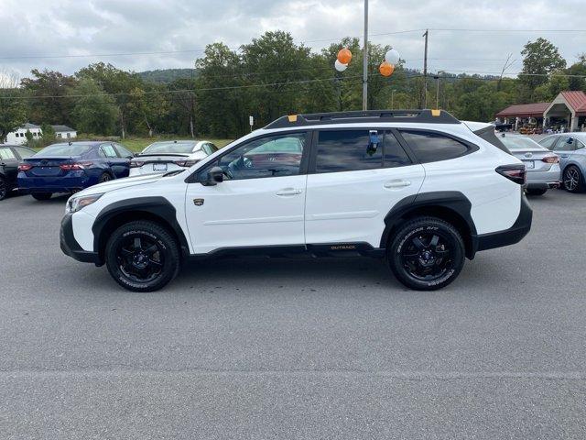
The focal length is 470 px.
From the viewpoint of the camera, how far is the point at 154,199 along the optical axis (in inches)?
191

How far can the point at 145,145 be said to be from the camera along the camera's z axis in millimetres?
47688

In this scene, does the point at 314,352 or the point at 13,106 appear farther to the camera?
the point at 13,106

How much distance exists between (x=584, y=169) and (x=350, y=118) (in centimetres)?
864

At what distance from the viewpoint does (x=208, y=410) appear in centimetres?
292

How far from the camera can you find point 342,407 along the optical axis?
291cm

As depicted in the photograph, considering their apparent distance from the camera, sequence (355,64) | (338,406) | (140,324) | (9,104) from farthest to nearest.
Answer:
(355,64)
(9,104)
(140,324)
(338,406)

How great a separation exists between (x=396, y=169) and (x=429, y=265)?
106 cm

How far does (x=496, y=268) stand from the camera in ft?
18.7

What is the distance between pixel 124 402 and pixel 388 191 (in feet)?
10.1

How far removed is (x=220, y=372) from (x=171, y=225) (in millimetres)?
2002

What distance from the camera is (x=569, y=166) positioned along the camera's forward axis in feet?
37.8

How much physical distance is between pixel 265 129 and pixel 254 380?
273cm

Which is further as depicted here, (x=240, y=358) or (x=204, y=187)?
(x=204, y=187)

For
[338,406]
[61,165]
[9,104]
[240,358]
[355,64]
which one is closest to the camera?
[338,406]

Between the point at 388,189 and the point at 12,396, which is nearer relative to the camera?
the point at 12,396

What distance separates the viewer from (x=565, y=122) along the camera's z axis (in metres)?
71.9

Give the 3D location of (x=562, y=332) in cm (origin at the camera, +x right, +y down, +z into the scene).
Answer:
(224, 93, 389)

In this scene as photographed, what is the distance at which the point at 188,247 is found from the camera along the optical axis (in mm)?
4922

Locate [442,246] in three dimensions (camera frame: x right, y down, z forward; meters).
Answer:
(1.55, 0.27, 4.85)

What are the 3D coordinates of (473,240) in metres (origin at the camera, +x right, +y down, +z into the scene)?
(1.88, 0.21, 4.86)

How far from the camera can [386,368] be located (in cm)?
338

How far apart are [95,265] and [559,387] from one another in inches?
188
